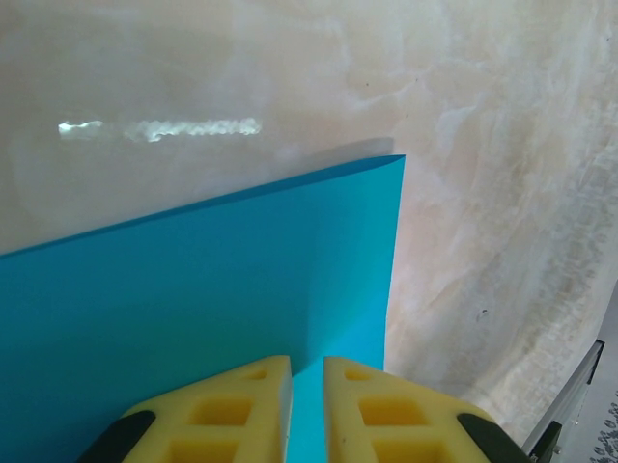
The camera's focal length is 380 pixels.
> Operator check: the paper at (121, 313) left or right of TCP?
Looks like left.
